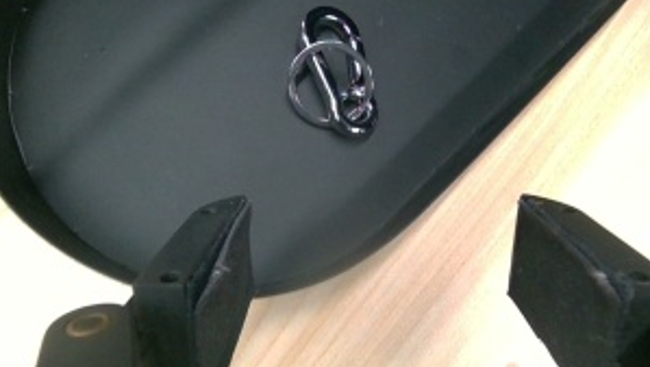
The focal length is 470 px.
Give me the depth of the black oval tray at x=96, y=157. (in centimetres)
16.2

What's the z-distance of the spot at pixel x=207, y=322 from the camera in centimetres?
7.4

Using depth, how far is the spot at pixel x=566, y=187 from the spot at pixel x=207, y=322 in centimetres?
16.2

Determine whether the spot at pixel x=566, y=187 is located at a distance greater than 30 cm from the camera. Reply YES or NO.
NO.

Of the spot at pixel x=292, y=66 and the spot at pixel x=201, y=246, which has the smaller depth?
spot at pixel x=201, y=246

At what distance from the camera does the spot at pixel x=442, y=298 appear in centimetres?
17.0

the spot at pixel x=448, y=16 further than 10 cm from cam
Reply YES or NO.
YES.

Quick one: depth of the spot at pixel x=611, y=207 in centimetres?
18.7

